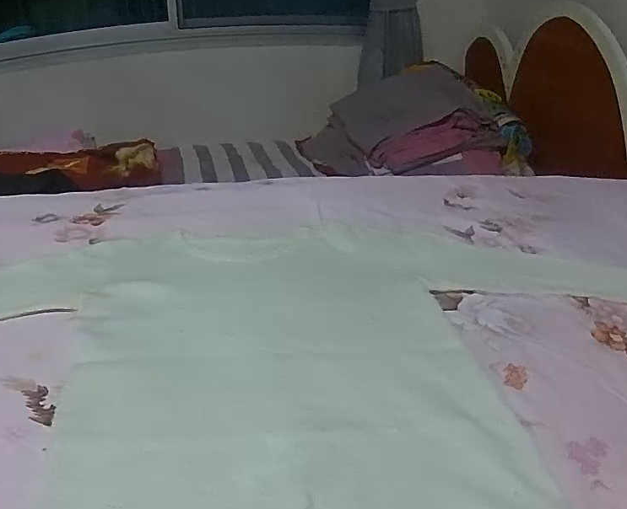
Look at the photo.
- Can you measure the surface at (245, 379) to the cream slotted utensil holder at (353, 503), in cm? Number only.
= Not in this picture.
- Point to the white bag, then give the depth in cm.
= Can't see any white bag.
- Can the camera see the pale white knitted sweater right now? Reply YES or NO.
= YES.
